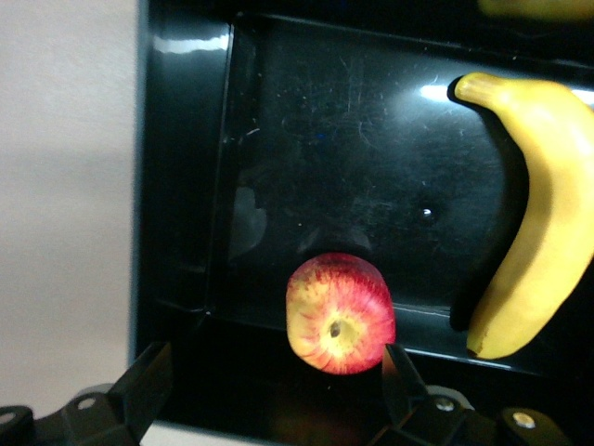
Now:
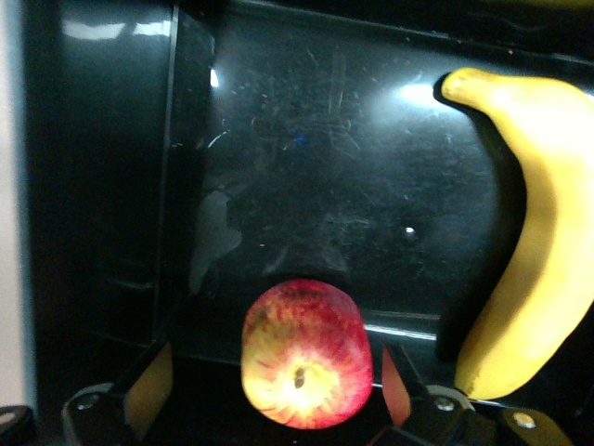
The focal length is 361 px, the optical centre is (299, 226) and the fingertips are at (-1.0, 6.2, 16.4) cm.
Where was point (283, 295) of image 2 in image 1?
[320, 263]
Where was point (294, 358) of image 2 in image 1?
[331, 311]
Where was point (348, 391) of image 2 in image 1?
[375, 340]
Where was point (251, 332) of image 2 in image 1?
[295, 291]
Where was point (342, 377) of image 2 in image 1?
[371, 328]
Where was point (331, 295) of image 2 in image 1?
[360, 264]
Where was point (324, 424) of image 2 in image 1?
[355, 369]
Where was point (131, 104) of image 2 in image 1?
[200, 106]
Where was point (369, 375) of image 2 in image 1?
[393, 327]
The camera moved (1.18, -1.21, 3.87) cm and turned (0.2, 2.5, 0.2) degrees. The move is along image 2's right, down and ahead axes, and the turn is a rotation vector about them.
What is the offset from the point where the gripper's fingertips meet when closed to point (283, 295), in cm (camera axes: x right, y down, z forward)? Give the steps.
In image 1: (320, 263)
Lens distortion: small
Corrected for the turn = (320, 263) rotated by (-0.2, -2.5, -0.2) degrees = (304, 264)
Shift in y = 264 - 295 = -31 px
Pixels from centre = 264 - 226 = 38 px
Depth = (focal length · move down - pixels from centre · move ahead) / shift = (361 · (-1.21) - 38 · 3.87) / (-31) = (-436.81 - 147.06) / (-31) = -583.87 / (-31) = 18.8 cm
Right of the camera = (x - centre x) · depth / focal length = (283 - 299) · 18.8 / 361 = -0.8 cm
Down from the camera = (y - centre y) · depth / focal length = (295 - 226) · 18.8 / 361 = 3.6 cm
From the fingertips = (right, down, depth) - fingertips = (-0.8, 3.6, 18.8) - (-1.0, 6.2, 16.4) = (0.2, -2.6, 2.4) cm
Is that point where the fingertips would close? no
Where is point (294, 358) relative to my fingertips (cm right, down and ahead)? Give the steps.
In image 1: (331, 311)
Lens distortion: small
Corrected for the turn = (331, 311) rotated by (-0.2, -2.5, -0.2) degrees = (315, 312)
Shift in y = 312 - 358 = -46 px
Pixels from centre = 312 - 226 = 86 px
Depth = (focal length · move down - pixels from centre · move ahead) / shift = (361 · (-1.21) - 86 · 3.87) / (-46) = (-436.81 - 332.82) / (-46) = -769.63 / (-46) = 16.7 cm
Right of the camera = (x - centre x) · depth / focal length = (294 - 299) · 16.7 / 361 = -0.2 cm
Down from the camera = (y - centre y) · depth / focal length = (358 - 226) · 16.7 / 361 = 6.1 cm
From the fingertips = (right, down, depth) - fingertips = (-0.2, 6.1, 16.7) - (-1.0, 6.2, 16.4) = (0.8, -0.1, 0.3) cm
Is that point where the fingertips would close? yes
